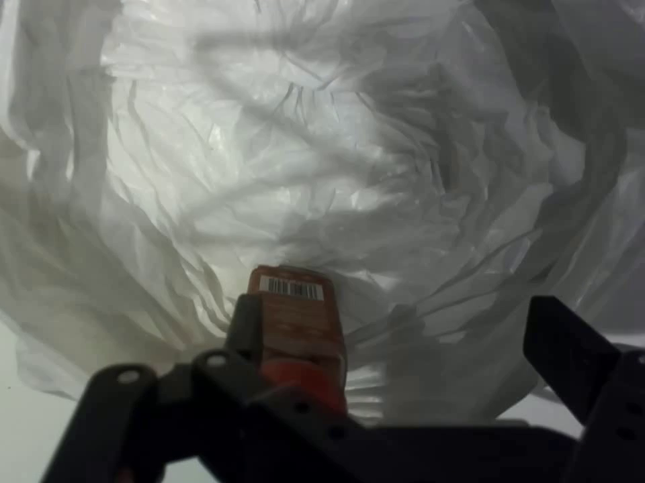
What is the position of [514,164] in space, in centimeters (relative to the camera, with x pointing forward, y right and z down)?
(23.9, 9.1, -3.7)

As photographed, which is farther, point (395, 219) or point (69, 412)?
point (69, 412)

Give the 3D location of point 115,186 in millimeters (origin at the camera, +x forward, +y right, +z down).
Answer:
(224, -96, -26)

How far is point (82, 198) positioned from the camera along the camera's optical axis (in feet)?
0.681

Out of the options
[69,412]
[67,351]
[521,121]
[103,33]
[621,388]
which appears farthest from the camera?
[69,412]

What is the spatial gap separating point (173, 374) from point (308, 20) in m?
0.158

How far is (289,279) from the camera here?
234 millimetres

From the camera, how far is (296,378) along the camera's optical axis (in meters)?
0.161

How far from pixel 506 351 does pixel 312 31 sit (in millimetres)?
184

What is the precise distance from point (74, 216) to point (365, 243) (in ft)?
0.440

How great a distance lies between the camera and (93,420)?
92 millimetres

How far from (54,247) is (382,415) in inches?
7.01

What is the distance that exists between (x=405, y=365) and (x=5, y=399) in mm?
226

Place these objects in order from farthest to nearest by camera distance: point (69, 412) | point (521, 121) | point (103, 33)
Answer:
point (69, 412), point (521, 121), point (103, 33)

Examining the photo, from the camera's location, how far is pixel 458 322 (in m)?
0.262

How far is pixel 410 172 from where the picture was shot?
0.238 m

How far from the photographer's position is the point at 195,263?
23.9cm

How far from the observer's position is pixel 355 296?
0.839 feet

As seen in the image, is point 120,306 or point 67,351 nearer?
point 67,351

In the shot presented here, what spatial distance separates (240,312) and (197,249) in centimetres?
10.7

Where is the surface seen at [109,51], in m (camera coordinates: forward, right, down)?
(0.204, -0.089, -0.080)

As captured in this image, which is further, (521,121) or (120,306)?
(521,121)

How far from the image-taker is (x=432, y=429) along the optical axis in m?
0.096
